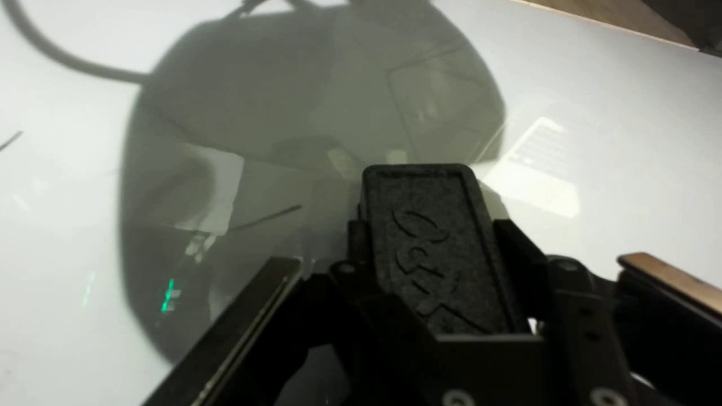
Question: Depth of the spot at 451,331 from the viewer? (Unit: meters) Answer in a sentence.
Answer: The depth at the spot at 451,331 is 0.128 metres.

Question: Is the dark grey block @ 437,248 nearer the camera than the spot at 502,345 is? Answer yes or no.
Answer: no

Question: Which object, the spot at 691,306 or the spot at 374,213, has more distance to the camera? Answer in a sentence.
Answer: Between the spot at 691,306 and the spot at 374,213, the more distant from the lens is the spot at 374,213.

